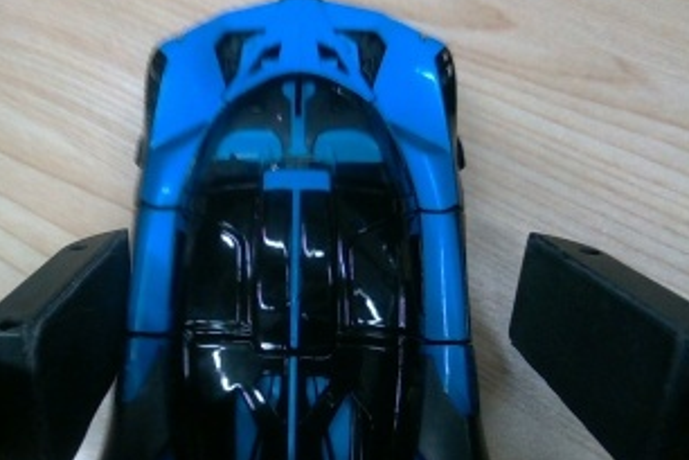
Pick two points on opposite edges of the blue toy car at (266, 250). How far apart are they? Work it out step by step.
Actual span ≈ 5.6 cm
Edges: (136, 250), (462, 250)
Span in the image = 462 − 136 = 326 px
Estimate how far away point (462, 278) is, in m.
0.08
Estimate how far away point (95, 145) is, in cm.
13.0
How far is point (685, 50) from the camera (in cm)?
13.1
